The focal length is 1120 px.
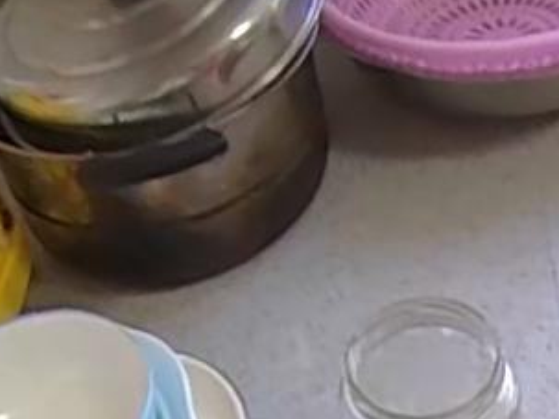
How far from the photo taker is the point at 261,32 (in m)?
0.738

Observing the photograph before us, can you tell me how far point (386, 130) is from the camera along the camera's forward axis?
33.45 inches

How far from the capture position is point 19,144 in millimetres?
722

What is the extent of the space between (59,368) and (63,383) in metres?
0.010

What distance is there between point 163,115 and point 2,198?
13.6cm

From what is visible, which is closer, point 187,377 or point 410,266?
point 187,377

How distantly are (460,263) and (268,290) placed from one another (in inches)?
5.16

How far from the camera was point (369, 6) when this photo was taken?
0.950m

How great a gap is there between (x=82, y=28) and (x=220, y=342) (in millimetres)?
218

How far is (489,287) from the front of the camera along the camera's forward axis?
2.406 ft

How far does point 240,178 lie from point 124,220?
7.9cm

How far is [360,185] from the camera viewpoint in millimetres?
823

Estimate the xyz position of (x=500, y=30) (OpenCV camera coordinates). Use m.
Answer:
(0.187, -0.151, 0.931)

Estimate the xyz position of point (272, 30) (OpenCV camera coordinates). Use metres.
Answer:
(-0.005, -0.121, 0.759)

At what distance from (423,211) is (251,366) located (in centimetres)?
17.3

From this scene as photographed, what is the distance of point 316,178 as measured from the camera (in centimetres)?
81.4

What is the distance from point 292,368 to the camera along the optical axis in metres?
0.714

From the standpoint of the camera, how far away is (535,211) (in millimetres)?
771

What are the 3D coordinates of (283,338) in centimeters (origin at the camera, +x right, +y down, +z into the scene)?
(0.3, 8.3, 72.9)
